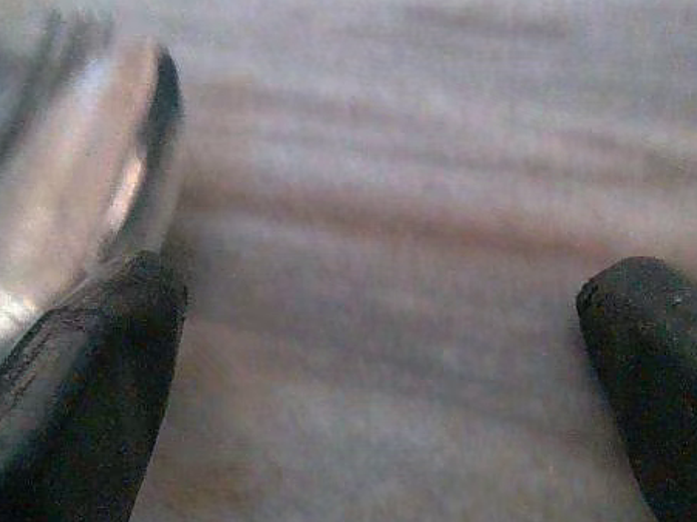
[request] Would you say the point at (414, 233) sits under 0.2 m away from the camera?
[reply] Yep
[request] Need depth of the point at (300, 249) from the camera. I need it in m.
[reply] 0.121
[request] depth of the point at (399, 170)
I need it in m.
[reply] 0.131
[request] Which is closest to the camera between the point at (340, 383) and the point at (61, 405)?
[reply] point at (61, 405)
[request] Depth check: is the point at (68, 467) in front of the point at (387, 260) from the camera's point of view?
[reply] Yep
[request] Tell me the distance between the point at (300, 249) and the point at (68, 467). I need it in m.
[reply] 0.066
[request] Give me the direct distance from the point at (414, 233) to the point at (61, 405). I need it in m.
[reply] 0.075
